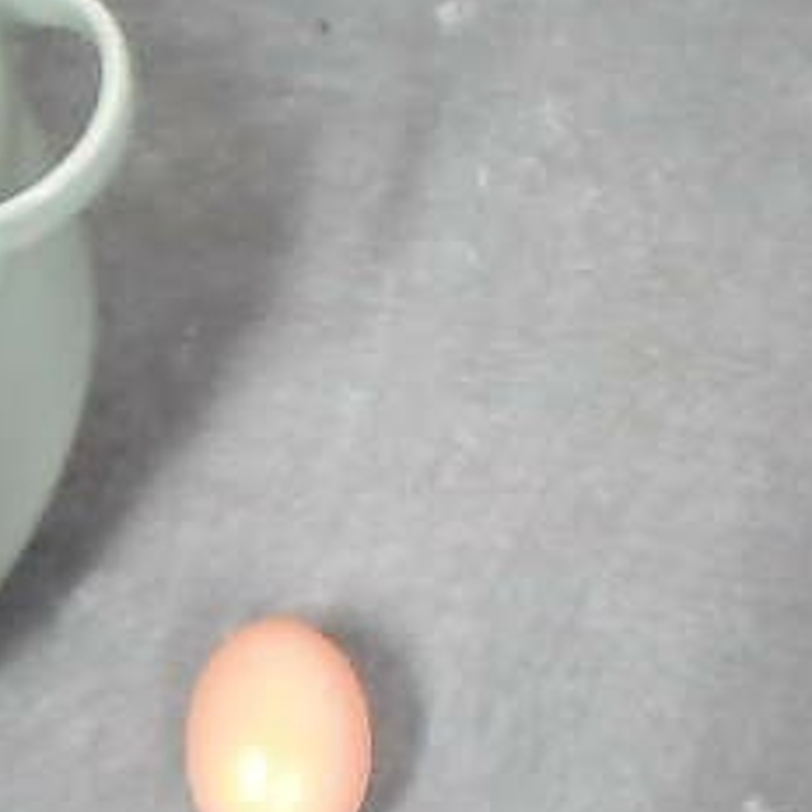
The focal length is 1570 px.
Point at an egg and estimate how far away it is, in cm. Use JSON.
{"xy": [278, 740], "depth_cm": 35.0}
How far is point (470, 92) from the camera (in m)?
0.465
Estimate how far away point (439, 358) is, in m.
0.428
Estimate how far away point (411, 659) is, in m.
0.392
